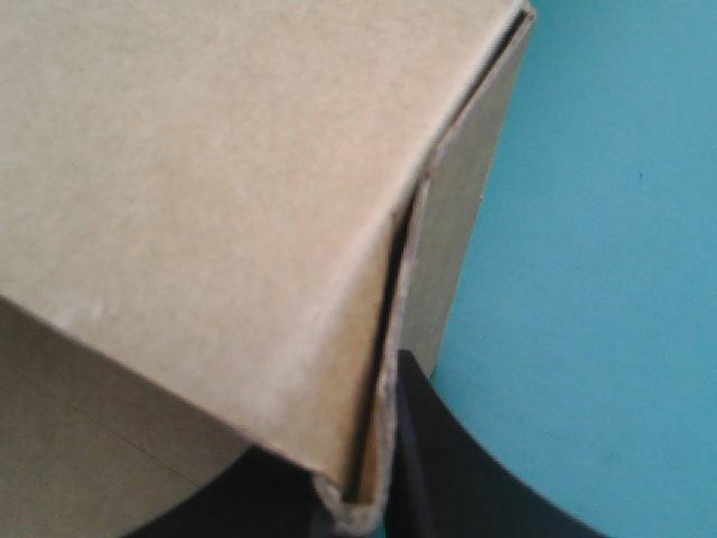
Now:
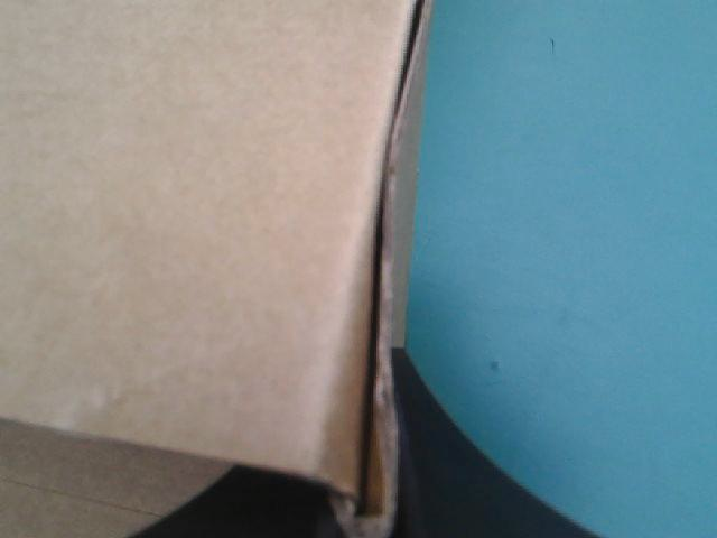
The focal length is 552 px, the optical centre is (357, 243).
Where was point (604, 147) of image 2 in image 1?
[678, 289]
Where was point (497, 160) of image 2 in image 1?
[567, 275]
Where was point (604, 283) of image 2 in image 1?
[658, 429]
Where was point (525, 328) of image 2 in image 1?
[568, 457]
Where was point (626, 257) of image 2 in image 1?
[686, 407]
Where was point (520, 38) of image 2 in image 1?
[610, 164]
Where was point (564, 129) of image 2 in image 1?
[640, 261]
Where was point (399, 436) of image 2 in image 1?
on the gripper
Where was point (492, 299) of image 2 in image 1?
[537, 417]
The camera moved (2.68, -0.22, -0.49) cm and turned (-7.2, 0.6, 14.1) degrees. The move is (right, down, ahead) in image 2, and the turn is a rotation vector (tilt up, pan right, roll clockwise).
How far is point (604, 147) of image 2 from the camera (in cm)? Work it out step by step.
Same point in image 1: (678, 289)
Lens distortion: small
Corrected for the turn = (678, 289) rotated by (7.2, -0.6, -14.1) degrees = (665, 141)
Shift in x = 665 − 604 = 61 px
Pixels from centre = 665 − 357 = 308 px
Depth = (focal length × move right − pixels from centre × move ahead) / shift = (552 × 2.68 − 308 × (-0.49)) / 61 = (1479.36 − (-150.92)) / 61 = 1630.28 / 61 = 26.7 cm
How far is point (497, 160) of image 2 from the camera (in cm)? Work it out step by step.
Same point in image 1: (567, 275)
Lens distortion: small
Corrected for the turn = (567, 275) rotated by (7.2, -0.6, -14.1) degrees = (555, 155)
Shift in x = 555 − 497 = 58 px
Pixels from centre = 555 − 357 = 198 px
Depth = (focal length × move right − pixels from centre × move ahead) / shift = (552 × 2.68 − 198 × (-0.49)) / 58 = (1479.36 − (-97.02)) / 58 = 1576.38 / 58 = 27.2 cm
